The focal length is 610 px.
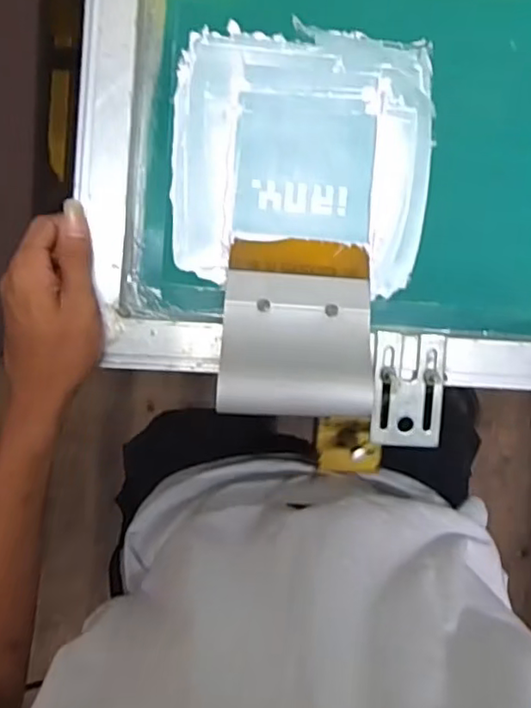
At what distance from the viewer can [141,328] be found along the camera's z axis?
16.78 inches

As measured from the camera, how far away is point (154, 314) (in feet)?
1.461

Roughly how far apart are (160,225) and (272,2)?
0.602 feet

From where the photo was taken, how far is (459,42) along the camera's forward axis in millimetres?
434

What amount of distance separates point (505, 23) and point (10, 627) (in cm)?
53.5

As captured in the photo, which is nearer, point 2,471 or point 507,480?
point 2,471

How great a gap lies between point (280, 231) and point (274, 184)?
36mm

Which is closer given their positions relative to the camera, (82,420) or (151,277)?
(151,277)

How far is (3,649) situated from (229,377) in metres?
0.210

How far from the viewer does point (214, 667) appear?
29.3 cm

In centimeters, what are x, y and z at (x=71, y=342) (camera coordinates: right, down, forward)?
(-12.0, -0.8, 39.2)

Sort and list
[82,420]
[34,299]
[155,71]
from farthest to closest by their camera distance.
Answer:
[82,420]
[155,71]
[34,299]

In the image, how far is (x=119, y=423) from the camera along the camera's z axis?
1403 mm

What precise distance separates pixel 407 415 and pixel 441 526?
0.088 m

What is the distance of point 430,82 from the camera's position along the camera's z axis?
1.432 ft

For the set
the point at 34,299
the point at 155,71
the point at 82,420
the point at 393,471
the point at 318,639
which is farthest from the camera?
the point at 82,420

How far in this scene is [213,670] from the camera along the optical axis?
291 mm

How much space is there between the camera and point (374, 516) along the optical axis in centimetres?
42.1

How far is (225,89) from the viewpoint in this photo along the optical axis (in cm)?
43.5

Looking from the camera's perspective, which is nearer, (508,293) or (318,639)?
(318,639)

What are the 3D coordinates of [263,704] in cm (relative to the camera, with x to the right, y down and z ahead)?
(0.0, 14.5, 26.7)

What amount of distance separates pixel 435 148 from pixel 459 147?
1.9 centimetres

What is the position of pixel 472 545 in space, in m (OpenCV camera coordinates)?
(0.151, 0.139, 0.445)
